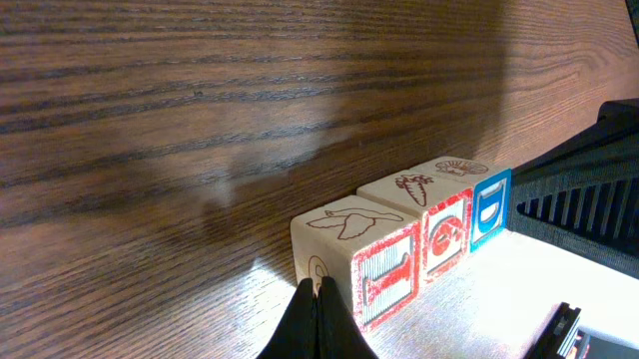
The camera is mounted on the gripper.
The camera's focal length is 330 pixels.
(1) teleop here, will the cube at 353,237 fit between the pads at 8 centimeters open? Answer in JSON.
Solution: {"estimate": true}
